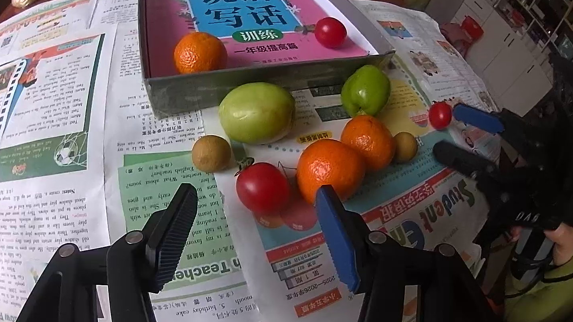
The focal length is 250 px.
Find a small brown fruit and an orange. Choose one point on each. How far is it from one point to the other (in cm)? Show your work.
Small brown fruit: pixel (211, 154), depth ≈ 14.3 cm
Orange: pixel (327, 161), depth ≈ 13.5 cm
Difference in the image plane ≈ 6.6 cm
Depth difference = 14.3 - 13.5 = 0.8 cm
Straight-line distance = √(difference in the image plane² + depth difference²) = √(6.6² + 0.8²) = 6.6 cm
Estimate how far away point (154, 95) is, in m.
0.149
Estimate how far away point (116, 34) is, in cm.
21.6
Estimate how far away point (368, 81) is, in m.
0.178
